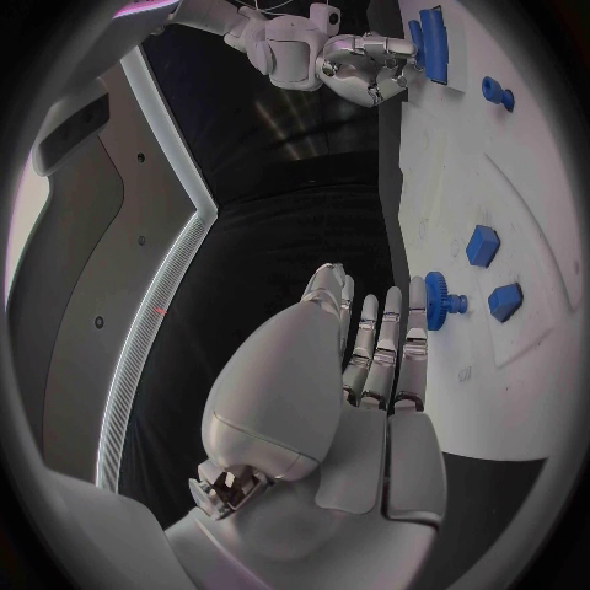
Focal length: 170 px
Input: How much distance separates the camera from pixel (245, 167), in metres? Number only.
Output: 1.134
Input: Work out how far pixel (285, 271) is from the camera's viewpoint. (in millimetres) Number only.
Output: 819
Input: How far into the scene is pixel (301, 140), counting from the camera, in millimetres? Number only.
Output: 889
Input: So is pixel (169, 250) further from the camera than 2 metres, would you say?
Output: no
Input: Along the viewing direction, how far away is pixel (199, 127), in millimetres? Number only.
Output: 915
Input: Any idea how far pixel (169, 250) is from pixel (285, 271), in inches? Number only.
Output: 41.9
